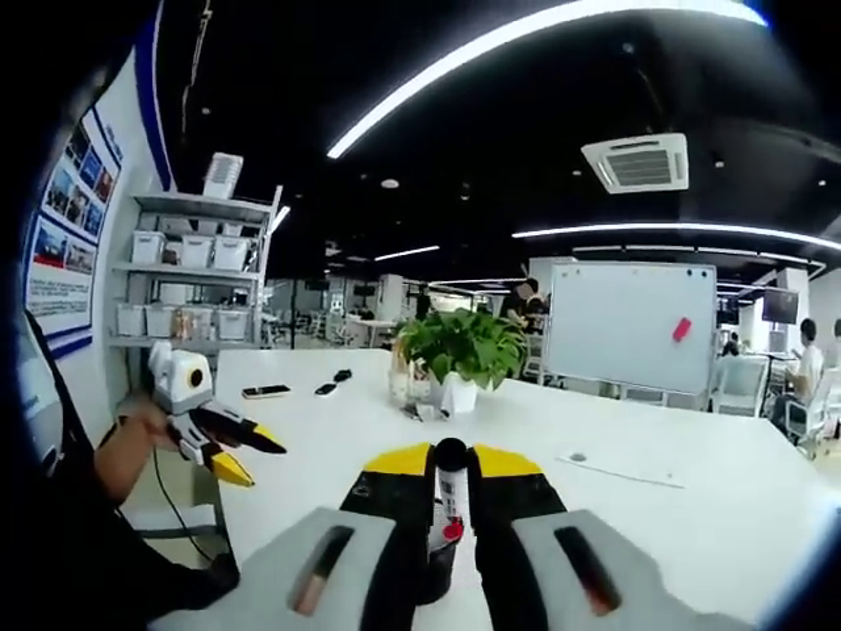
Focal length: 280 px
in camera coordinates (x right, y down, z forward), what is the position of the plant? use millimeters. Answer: [87, 60, 701]
